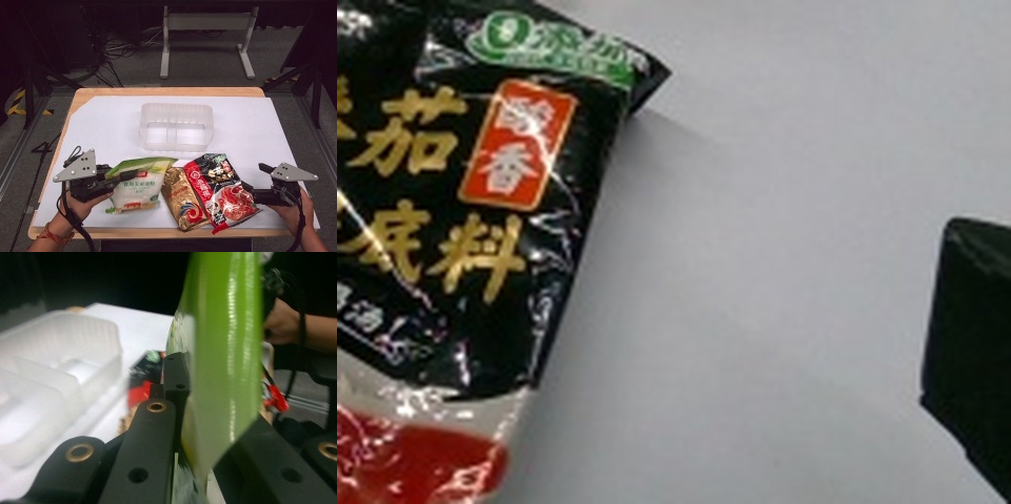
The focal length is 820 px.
closest to cam between the spot at (688, 61) and the red-and-black bag at (372, 190)?
Options: the spot at (688, 61) | the red-and-black bag at (372, 190)
-> the red-and-black bag at (372, 190)
closest to cam between the spot at (575, 118) and the spot at (346, 272)?
Options: the spot at (346, 272) | the spot at (575, 118)
-> the spot at (346, 272)
closest to cam between the spot at (602, 43) and the spot at (372, 318)?
Options: the spot at (602, 43) | the spot at (372, 318)
-> the spot at (372, 318)
closest to cam between the spot at (343, 389) and the spot at (511, 20)?
Options: the spot at (511, 20) | the spot at (343, 389)
-> the spot at (343, 389)
Estimate the distance that separates the spot at (346, 272) and the spot at (602, 43).
Options: 8.2 centimeters | 13.7 centimeters
-> 8.2 centimeters
Work out how far the red-and-black bag at (372, 190) is from the spot at (575, 118).
Options: 4.6 centimeters | 7.3 centimeters
-> 4.6 centimeters
Checking: how far is the spot at (688, 61) from the spot at (372, 318)?
Options: 59.8 centimeters | 126.8 centimeters | 28.2 centimeters | 13.3 centimeters
-> 13.3 centimeters
